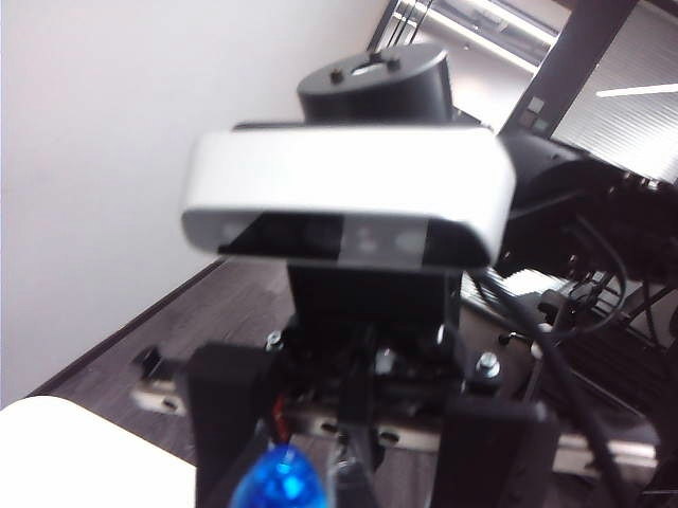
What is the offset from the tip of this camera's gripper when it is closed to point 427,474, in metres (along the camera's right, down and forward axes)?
(0.308, 0.789, 1.723)

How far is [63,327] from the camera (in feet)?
4.131

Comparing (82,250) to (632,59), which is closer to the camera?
(82,250)

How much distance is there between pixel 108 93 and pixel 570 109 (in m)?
3.210

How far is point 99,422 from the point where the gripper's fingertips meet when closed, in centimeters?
58.0

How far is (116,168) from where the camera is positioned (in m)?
1.092

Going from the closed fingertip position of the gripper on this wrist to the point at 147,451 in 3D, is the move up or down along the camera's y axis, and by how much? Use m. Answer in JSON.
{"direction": "down", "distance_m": 0.194}

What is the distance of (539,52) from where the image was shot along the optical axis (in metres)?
3.641

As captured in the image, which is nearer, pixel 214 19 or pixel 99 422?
pixel 99 422

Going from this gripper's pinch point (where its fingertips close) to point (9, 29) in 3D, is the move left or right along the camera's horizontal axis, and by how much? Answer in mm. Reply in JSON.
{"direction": "left", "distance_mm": 459}

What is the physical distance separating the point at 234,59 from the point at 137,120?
0.381 meters

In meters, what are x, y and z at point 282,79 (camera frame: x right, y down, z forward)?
(-0.233, -0.624, 1.712)

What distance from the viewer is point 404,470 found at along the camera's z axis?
1781 mm

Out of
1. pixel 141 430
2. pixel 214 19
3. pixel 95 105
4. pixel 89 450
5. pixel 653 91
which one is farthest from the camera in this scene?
pixel 653 91

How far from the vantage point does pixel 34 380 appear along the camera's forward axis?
4.160 ft

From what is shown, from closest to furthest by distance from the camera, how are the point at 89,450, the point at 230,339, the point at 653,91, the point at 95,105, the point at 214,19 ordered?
1. the point at 89,450
2. the point at 95,105
3. the point at 214,19
4. the point at 230,339
5. the point at 653,91

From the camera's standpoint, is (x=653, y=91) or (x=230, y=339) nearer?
(x=230, y=339)

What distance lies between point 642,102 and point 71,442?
3699 mm

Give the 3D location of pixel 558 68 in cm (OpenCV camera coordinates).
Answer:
(147.2, -130.8, 337.8)

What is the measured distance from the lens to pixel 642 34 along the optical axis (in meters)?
3.143

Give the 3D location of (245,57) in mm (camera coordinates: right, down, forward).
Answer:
(-292, -562, 1371)

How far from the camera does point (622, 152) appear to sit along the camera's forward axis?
3279 mm

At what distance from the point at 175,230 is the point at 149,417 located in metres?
0.595

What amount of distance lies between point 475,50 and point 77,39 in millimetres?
3560

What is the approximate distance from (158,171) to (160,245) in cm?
33.1

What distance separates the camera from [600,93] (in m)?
3.275

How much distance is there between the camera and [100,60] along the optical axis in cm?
86.3
